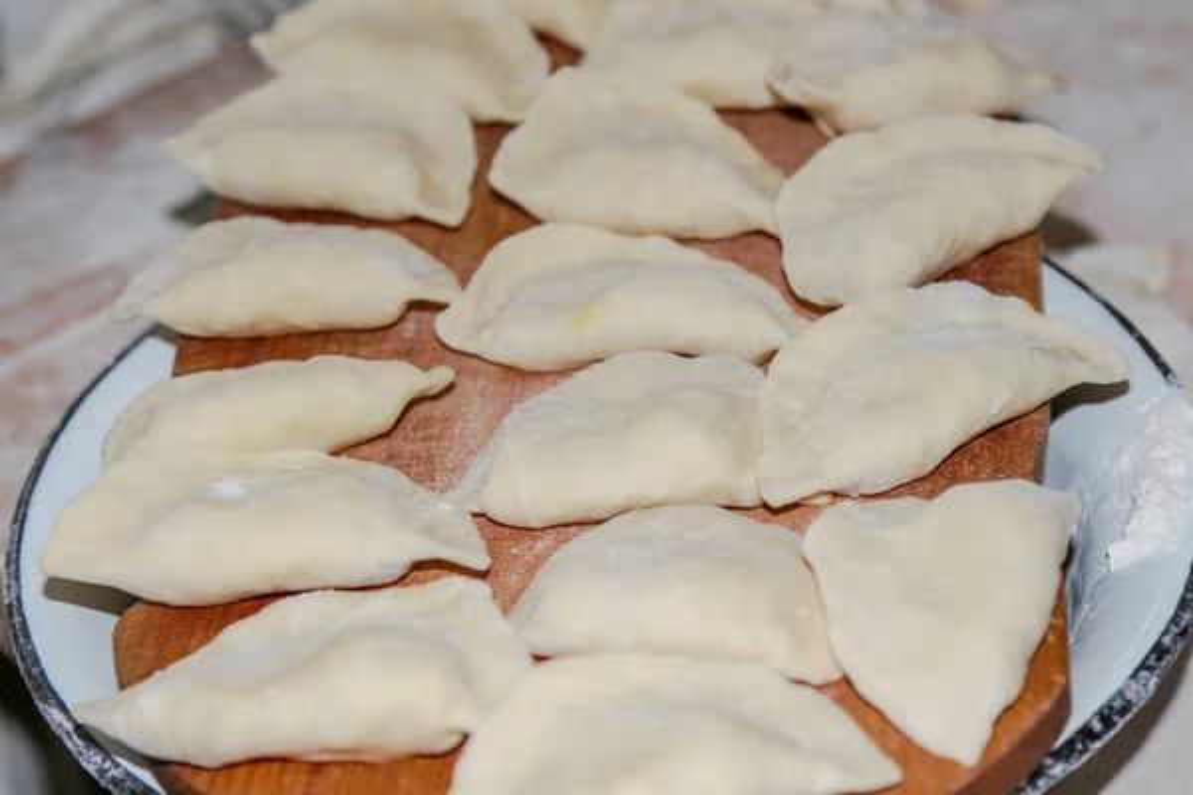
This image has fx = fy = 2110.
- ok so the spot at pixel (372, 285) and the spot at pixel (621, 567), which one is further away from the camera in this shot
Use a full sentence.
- Out of the spot at pixel (372, 285) and the spot at pixel (621, 567), the one further from the camera is the spot at pixel (372, 285).
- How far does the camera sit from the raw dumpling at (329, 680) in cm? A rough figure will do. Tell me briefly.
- The depth of the raw dumpling at (329, 680) is 43 centimetres.
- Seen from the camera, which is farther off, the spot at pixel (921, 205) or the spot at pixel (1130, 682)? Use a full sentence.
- Of the two, the spot at pixel (921, 205) and the spot at pixel (1130, 682), the farther is the spot at pixel (921, 205).
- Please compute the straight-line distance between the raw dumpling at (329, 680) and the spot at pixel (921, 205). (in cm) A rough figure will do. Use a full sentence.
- From the raw dumpling at (329, 680) to the spot at pixel (921, 205) it is 20 centimetres.
